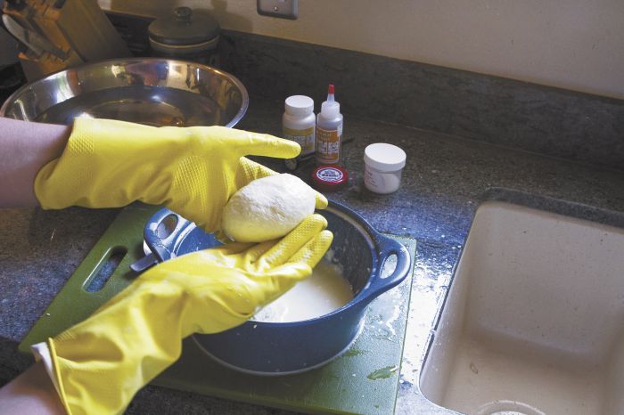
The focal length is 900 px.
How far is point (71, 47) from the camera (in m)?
1.373
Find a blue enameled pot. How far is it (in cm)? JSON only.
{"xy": [302, 333], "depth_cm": 96.6}
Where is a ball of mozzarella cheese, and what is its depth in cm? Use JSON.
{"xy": [267, 208], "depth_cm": 101.1}
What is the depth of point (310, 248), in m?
0.989
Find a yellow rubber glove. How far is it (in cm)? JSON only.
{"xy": [158, 168], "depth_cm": 101.3}
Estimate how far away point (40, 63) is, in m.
1.391
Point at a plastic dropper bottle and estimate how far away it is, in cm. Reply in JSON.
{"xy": [329, 131], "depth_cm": 128.5}
